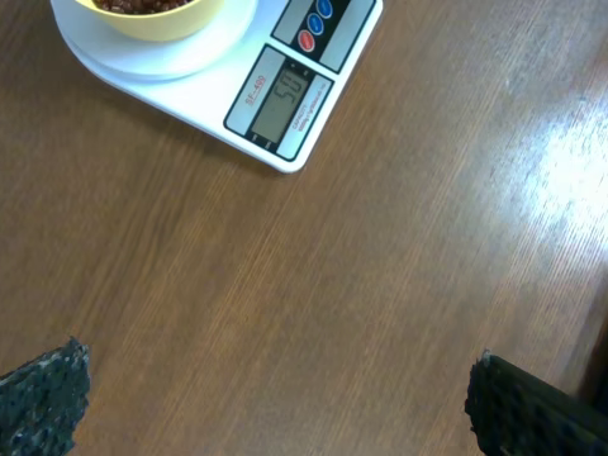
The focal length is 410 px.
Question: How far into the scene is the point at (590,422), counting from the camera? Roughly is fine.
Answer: 7 centimetres.

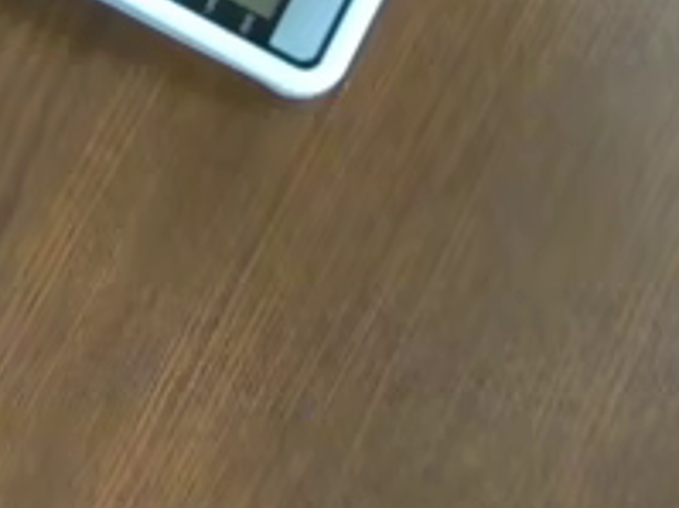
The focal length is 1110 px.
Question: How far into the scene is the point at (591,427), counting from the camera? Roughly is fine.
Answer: 30 centimetres.

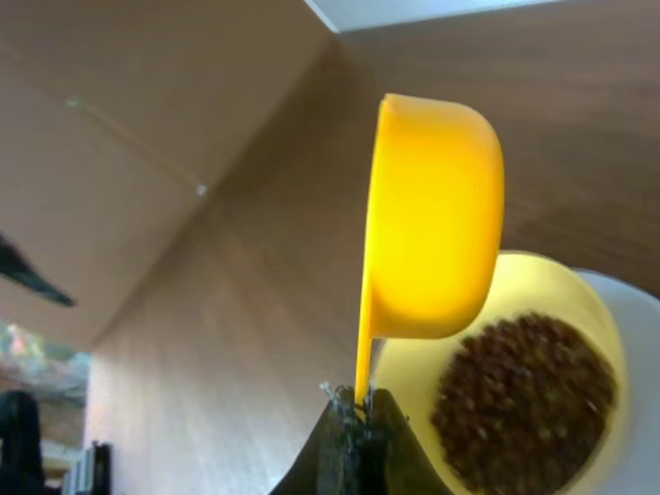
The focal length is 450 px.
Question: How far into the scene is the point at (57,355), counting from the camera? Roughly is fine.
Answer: 249 centimetres.

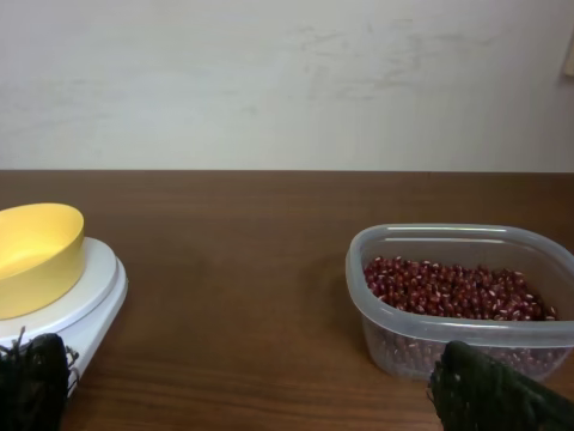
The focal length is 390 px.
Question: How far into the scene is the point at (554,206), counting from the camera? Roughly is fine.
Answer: 52 centimetres.

